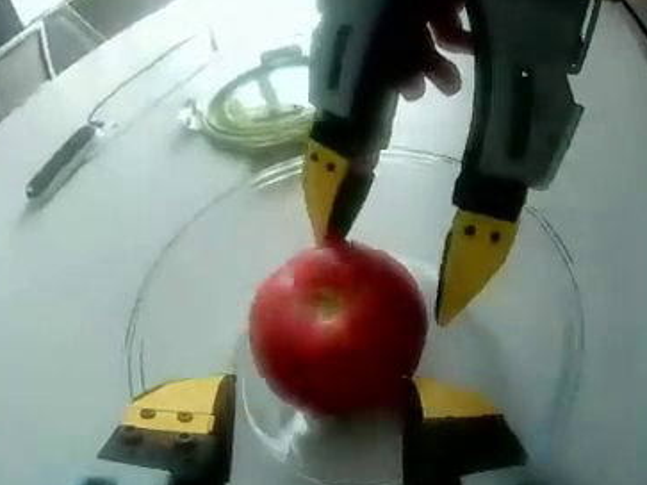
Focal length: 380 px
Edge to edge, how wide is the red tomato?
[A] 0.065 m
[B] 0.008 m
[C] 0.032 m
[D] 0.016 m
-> [A] 0.065 m
